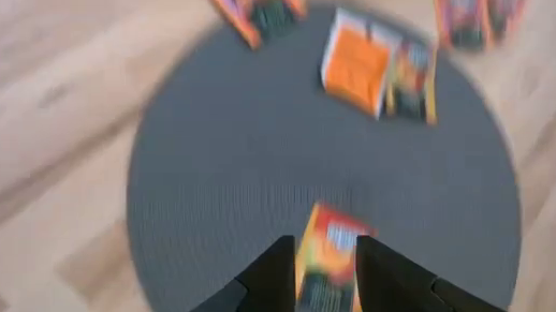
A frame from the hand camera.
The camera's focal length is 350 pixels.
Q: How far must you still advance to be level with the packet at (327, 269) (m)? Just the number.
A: 0.139
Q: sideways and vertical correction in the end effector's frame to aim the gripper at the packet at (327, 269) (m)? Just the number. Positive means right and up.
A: [0.014, -0.094]
